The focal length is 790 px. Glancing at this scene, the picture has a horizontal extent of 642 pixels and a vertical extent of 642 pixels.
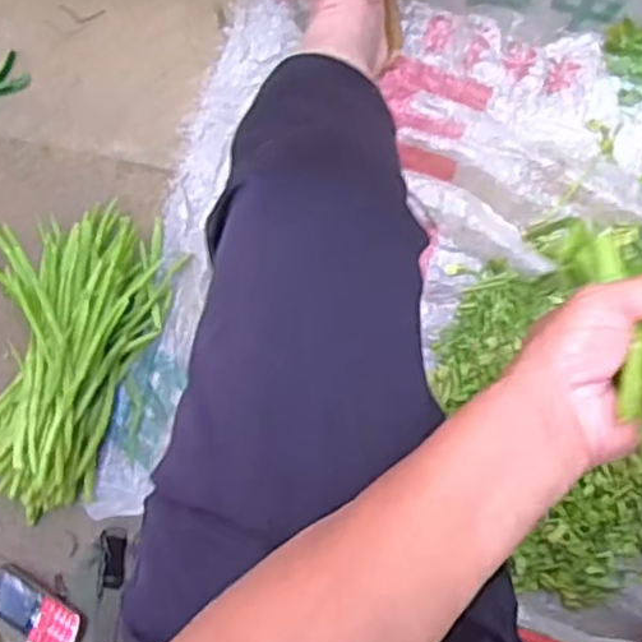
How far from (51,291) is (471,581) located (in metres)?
0.52

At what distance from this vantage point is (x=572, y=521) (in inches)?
29.49

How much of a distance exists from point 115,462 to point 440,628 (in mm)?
507

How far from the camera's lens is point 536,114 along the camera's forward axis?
80.1 cm

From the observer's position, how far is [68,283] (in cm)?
73.7

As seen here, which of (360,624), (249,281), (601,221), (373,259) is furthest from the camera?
(601,221)

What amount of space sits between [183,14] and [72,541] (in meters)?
0.56

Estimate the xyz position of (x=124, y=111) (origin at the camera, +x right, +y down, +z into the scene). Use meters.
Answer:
(-0.209, -0.221, 0.833)

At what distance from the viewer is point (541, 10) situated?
787mm

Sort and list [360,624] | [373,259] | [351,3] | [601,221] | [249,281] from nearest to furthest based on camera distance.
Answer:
[360,624]
[249,281]
[373,259]
[351,3]
[601,221]

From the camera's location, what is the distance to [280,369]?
0.40 metres

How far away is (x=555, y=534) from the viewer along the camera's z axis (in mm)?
749

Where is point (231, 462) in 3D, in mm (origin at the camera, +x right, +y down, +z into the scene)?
(-43, 68, 373)

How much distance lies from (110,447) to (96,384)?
0.08 meters

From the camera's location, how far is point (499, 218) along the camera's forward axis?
79.4 centimetres

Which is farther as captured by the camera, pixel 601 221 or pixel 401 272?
pixel 601 221

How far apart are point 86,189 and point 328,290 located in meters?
0.49

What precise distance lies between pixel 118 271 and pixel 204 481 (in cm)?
41.3

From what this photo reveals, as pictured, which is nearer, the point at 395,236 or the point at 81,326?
the point at 395,236

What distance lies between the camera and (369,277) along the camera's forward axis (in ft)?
1.46

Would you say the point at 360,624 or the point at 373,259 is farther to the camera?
the point at 373,259

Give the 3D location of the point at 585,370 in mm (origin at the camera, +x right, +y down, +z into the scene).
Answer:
(116, 23, 377)

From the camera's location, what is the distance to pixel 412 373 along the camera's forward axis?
0.46 meters
